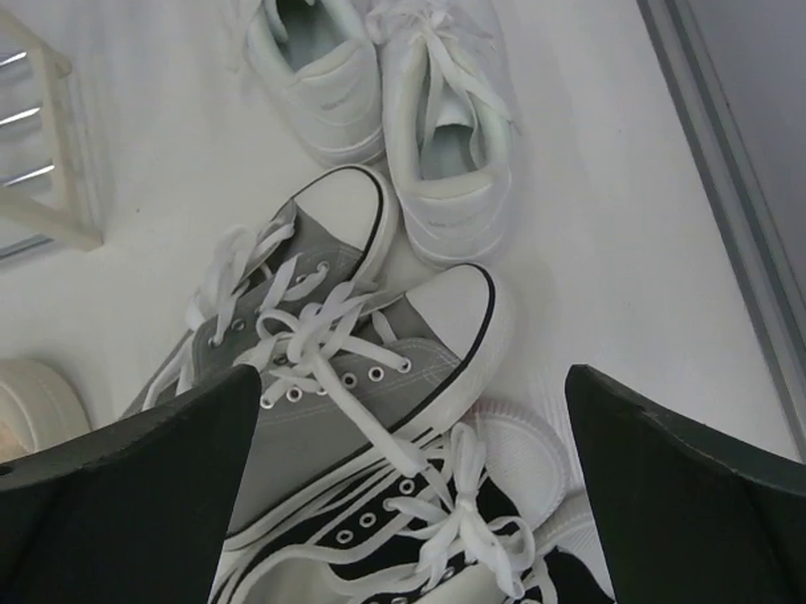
the black-and-white sneaker at (434, 542) sideways correction - right by 0.9 cm
